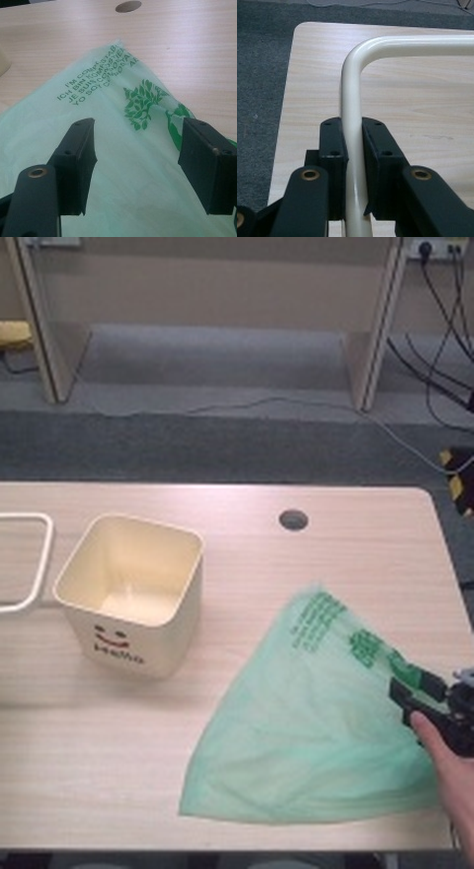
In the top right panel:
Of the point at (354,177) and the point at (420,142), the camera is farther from the point at (420,142).
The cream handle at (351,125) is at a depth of 10.0 centimetres.
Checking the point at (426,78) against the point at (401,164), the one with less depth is the point at (401,164).
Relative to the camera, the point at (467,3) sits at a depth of 158.8 centimetres.
